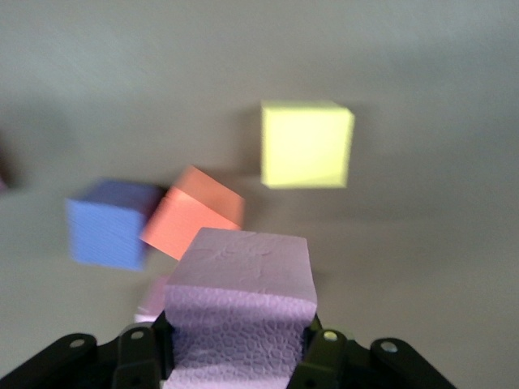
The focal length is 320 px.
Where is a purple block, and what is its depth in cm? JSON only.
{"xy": [240, 297], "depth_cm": 11.6}
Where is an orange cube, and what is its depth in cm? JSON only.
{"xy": [197, 203], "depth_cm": 25.5}
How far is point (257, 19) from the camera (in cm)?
25.8
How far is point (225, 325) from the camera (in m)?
0.119
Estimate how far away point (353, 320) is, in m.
0.386
